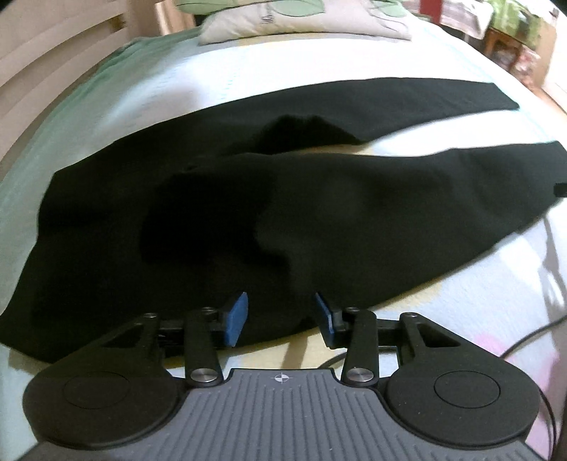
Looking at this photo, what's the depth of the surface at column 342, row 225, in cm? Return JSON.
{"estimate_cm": 18.7}

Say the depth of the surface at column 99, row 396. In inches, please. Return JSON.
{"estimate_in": 1.6}

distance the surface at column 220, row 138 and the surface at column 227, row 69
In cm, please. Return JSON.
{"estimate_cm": 26.2}

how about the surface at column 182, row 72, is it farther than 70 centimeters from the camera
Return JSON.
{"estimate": false}

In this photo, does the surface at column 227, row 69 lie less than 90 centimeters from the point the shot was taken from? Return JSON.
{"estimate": true}

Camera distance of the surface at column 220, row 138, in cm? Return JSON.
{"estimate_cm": 26.9}

